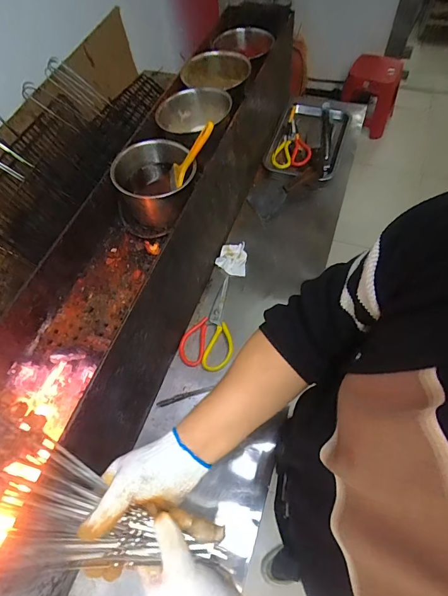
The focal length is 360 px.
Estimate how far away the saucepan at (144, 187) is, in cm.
70.0
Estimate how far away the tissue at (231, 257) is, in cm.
87.4
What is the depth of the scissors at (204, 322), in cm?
81.0
